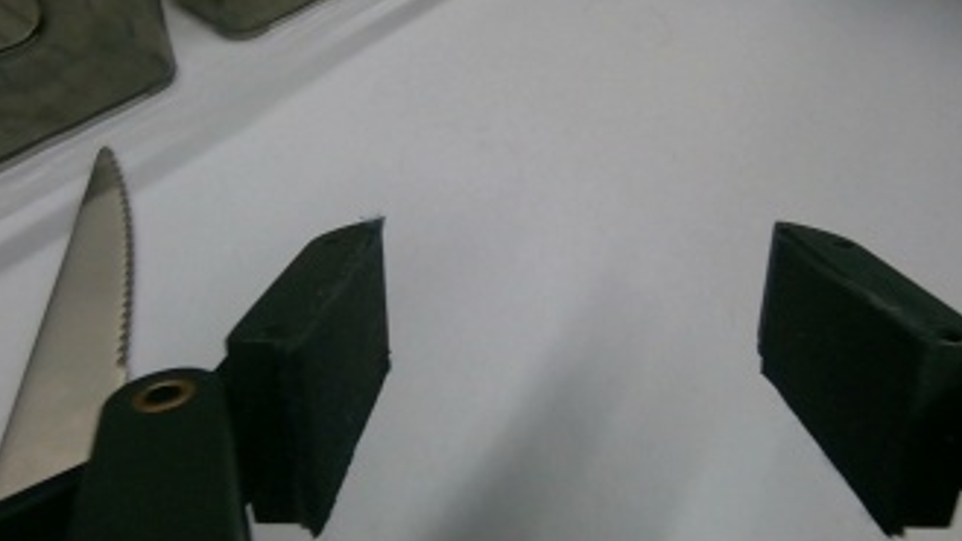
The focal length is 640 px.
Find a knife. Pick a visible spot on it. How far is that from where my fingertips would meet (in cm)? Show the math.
Where the fingertips would meet: pixel (574, 267), depth ≈ 11.4 cm
Knife: pixel (74, 369), depth ≈ 14.1 cm
Ahead = object depth − fingertip depth = 14.1 − 11.4 = 2.7 cm
Right of the fingertips ≈ -11.0 cm
Down from the fingertips ≈ 2.5 cm
Distance = √(ahead² + right² + down²) = √(2.7² + (-11.0)² + 2.5²) = 11.6 cm
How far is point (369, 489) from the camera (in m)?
0.14
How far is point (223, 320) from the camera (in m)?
0.16
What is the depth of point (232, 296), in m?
0.16
